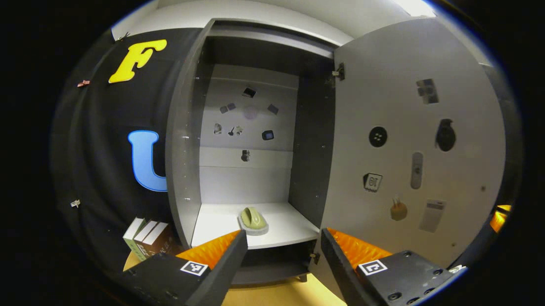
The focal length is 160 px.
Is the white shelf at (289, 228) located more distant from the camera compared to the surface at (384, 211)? yes
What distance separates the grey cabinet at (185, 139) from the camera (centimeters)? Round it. about 33 cm
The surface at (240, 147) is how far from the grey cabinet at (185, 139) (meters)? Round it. about 0.28 m
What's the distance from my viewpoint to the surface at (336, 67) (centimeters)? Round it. about 36 cm
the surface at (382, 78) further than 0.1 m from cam yes
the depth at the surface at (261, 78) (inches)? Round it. about 24 in
